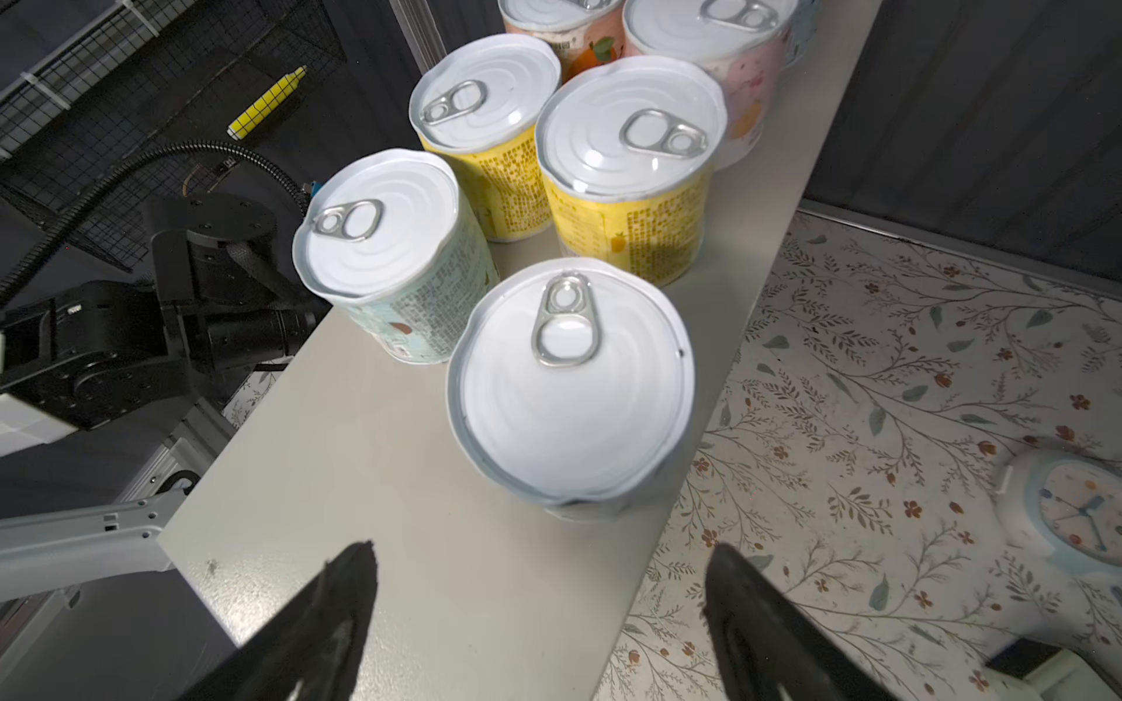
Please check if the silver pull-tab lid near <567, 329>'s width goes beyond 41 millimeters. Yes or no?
No
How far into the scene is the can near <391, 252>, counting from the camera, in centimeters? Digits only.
16
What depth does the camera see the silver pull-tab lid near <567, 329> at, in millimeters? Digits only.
131
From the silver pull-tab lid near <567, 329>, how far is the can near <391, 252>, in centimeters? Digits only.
8
